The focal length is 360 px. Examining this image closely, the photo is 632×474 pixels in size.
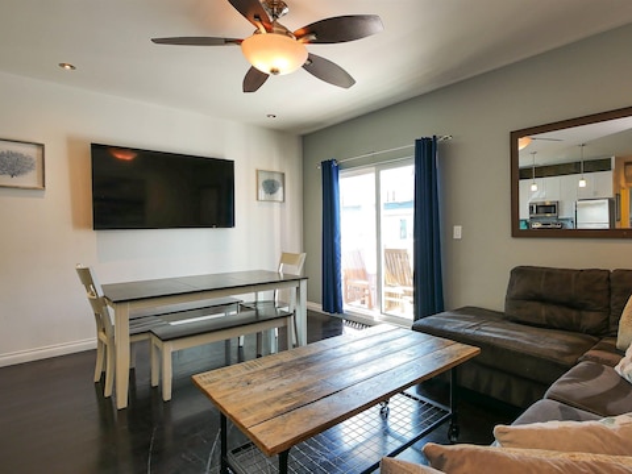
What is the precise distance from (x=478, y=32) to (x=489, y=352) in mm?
2235

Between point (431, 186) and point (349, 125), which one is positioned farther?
point (349, 125)

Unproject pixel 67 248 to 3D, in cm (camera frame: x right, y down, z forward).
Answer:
(-241, 11, 378)

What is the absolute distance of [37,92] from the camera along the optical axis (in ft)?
11.9

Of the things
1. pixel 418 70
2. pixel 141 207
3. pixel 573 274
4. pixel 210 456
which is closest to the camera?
pixel 210 456

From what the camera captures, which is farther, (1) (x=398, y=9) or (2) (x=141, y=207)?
(2) (x=141, y=207)

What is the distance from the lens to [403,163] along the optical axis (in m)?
4.08

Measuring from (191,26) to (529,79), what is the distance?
8.73 ft

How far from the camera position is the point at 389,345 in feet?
6.74

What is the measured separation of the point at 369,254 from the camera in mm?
4631

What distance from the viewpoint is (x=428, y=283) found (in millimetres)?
3512

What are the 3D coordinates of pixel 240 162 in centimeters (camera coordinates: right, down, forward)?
(-98, -98, 489)

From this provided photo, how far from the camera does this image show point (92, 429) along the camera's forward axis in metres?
2.31

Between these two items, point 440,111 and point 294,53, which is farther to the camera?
point 440,111

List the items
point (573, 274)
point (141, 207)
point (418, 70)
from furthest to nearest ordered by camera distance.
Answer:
point (141, 207) > point (418, 70) > point (573, 274)

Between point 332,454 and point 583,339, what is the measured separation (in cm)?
172

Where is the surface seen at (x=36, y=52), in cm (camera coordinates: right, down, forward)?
(-217, -145, 304)

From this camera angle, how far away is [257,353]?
3.44 meters

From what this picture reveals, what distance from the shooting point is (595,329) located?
2256 millimetres

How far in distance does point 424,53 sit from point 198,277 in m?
2.77

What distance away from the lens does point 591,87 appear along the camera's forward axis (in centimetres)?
254

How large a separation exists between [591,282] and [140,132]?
14.7ft

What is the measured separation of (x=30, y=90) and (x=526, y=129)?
4.46m
